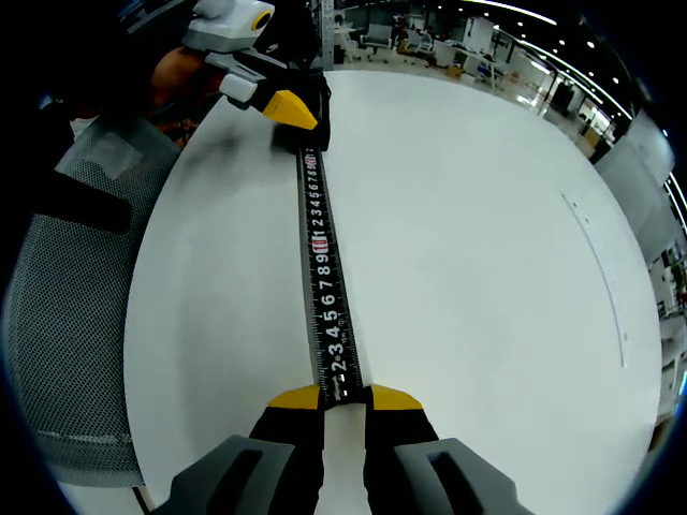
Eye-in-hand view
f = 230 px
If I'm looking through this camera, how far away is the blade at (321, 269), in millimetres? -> Roughly 135 millimetres.
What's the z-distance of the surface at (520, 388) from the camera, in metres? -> I'd estimate 0.122 metres.
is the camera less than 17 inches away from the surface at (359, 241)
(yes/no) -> yes
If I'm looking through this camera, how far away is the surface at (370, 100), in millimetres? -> Approximately 288 millimetres.
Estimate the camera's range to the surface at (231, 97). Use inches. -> The camera is 5.2 inches from the surface at (231, 97).
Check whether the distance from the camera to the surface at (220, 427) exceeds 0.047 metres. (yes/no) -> yes
